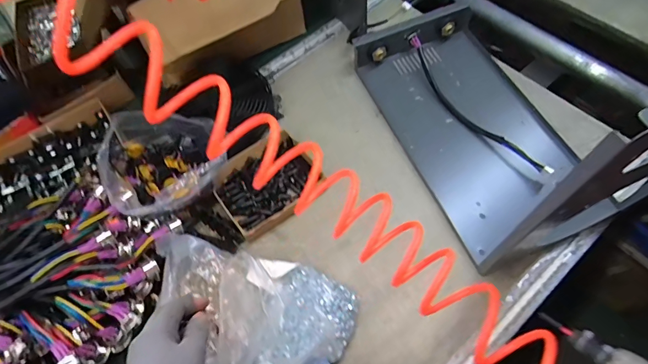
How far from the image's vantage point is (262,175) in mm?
390

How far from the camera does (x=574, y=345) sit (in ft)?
1.39

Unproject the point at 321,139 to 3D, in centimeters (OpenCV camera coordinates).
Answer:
(-0.5, -8.5, 75.9)

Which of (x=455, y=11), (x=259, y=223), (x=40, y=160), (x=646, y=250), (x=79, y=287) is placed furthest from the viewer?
(x=646, y=250)

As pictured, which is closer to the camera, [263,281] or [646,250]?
[263,281]

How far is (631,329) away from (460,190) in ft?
3.38

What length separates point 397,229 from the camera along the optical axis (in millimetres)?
428

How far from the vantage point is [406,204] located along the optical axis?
661 mm

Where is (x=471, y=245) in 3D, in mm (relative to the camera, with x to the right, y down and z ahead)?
(245, 105, 633)

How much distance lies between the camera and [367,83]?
805mm

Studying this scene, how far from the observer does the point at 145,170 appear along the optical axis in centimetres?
64.5

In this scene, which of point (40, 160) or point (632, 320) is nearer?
point (40, 160)

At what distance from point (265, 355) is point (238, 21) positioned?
0.57 metres

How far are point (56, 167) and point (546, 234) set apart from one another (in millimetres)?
853

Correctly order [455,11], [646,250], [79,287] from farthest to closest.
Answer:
[646,250], [455,11], [79,287]

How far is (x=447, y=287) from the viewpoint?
0.62 m

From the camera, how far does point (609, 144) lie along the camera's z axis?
0.28m

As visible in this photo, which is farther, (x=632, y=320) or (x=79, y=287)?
(x=632, y=320)

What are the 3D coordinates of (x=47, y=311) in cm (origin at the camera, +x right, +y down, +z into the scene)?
(-37.8, 17.8, 52.7)

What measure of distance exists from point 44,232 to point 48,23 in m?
0.48

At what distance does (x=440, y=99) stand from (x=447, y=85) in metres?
0.07

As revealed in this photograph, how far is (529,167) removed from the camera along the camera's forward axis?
0.68m

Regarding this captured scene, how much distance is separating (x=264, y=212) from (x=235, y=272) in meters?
0.12
